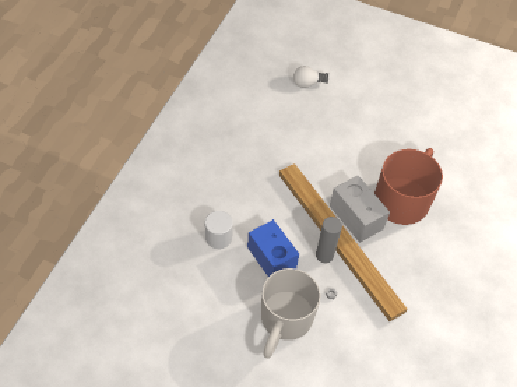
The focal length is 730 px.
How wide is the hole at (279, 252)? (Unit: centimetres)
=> 2cm
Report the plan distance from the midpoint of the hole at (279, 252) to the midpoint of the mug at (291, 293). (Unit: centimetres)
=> 7cm
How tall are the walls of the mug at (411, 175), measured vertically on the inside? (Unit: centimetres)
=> 6cm
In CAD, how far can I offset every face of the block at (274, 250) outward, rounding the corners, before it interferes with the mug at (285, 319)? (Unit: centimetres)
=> 2cm
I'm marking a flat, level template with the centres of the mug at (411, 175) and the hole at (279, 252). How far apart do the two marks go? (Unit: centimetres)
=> 21cm
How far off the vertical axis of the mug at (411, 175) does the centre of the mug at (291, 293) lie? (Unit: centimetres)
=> 25cm
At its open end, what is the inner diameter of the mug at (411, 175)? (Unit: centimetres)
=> 8cm
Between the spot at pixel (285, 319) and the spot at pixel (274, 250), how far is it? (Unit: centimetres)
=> 12cm
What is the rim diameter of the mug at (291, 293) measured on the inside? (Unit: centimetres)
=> 7cm
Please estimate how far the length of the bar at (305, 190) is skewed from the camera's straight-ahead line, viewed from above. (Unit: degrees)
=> 35 degrees
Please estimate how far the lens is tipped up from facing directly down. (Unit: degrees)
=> 35 degrees
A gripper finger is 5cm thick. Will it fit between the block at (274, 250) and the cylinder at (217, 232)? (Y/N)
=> N
